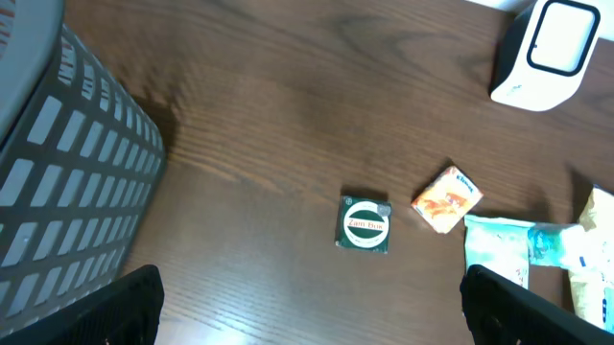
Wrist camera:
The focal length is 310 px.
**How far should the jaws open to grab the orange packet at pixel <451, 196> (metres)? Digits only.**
0.075

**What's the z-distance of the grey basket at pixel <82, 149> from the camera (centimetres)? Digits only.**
21.2

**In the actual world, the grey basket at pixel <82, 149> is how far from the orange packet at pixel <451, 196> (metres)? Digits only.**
0.381

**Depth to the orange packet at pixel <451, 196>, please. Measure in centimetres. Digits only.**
38.9

